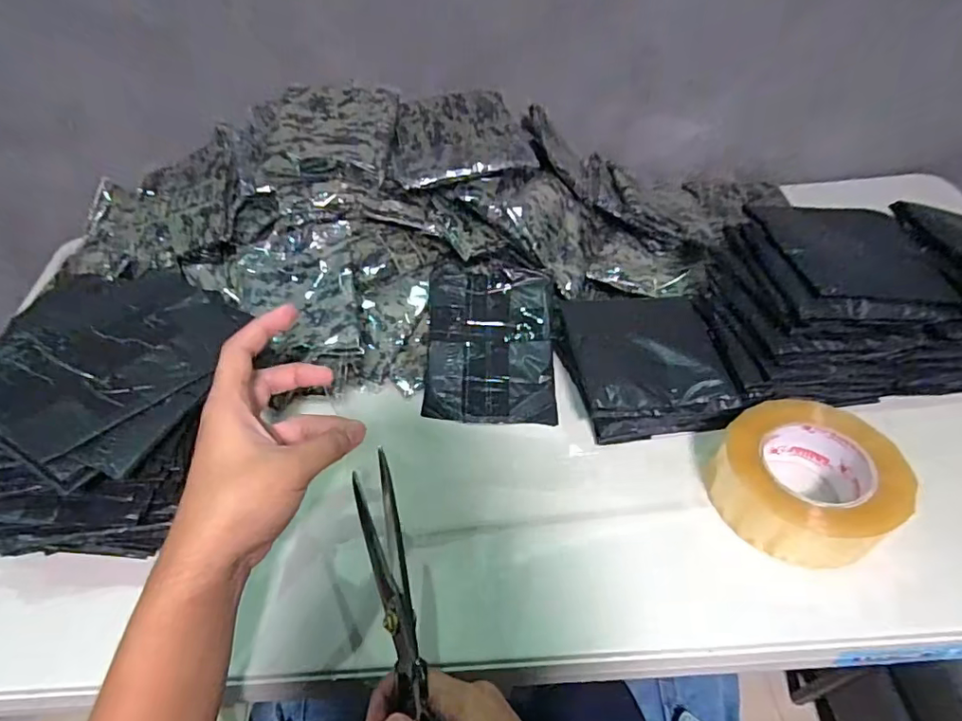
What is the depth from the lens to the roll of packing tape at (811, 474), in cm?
43.6
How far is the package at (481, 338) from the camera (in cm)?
55.7
